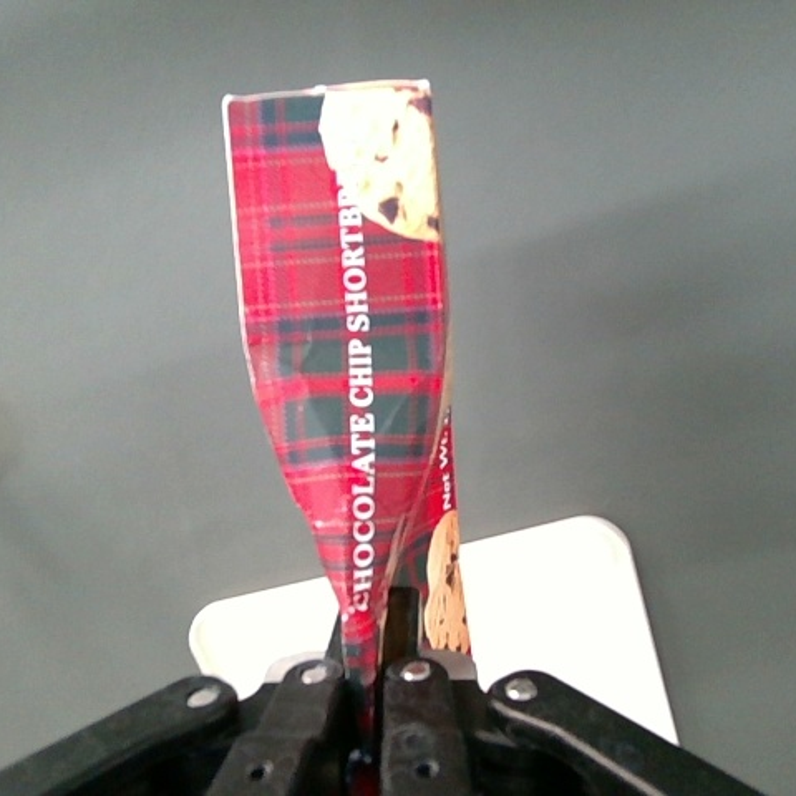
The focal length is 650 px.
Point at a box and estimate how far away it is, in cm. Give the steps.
Location: (354, 349)
Endpoints: (325, 87), (374, 674)
Size in pixels = √((374 − 325)² + (674 − 87)²) = 589 px
True size ≈ 11.2 cm
Distance from the camera = focal length × true size / size in pixels = 650 × 11.2 / 589 = 12.4 cm
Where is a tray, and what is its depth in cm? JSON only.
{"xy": [566, 616], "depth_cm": 51.5}
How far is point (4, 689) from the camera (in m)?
0.601
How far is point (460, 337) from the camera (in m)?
0.466
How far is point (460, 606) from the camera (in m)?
0.178
